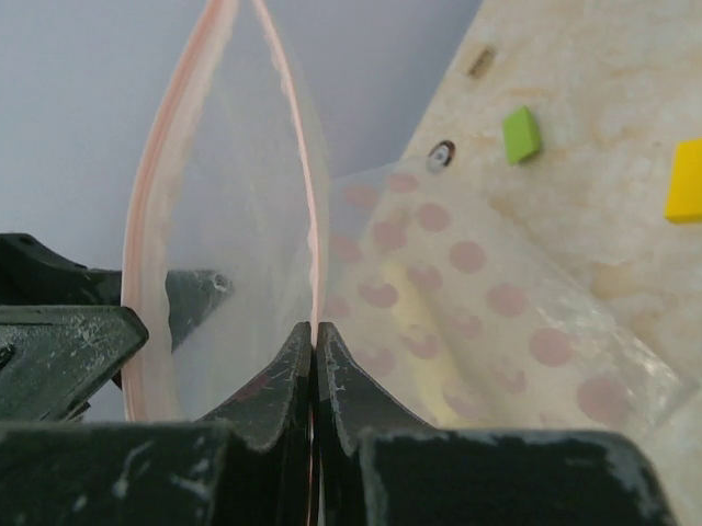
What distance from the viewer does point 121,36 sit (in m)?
0.492

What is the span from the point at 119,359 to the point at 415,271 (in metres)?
0.381

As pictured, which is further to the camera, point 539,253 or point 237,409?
point 539,253

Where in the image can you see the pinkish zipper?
(143,209)

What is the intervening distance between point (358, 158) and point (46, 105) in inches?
14.38

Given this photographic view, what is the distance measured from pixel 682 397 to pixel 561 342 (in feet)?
0.258

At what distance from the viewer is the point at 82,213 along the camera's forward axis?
1.736ft

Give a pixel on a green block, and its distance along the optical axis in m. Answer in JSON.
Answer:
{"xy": [522, 134], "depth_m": 0.408}

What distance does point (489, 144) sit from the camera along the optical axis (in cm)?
46.3

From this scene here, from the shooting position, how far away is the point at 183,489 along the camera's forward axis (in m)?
0.030

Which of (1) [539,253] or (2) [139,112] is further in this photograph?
(2) [139,112]

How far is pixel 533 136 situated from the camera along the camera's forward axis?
0.402 metres

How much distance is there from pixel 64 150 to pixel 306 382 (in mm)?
528

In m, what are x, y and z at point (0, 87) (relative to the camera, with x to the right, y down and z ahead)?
(-0.358, -0.180, 0.464)

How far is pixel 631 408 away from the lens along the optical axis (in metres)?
0.275

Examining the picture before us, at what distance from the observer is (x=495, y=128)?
0.464 metres

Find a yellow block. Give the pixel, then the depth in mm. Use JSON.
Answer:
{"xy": [699, 178], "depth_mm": 282}

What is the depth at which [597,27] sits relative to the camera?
15.92 inches

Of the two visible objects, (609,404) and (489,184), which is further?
(489,184)

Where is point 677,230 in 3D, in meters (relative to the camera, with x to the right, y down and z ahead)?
(0.196, -0.019, 0.291)
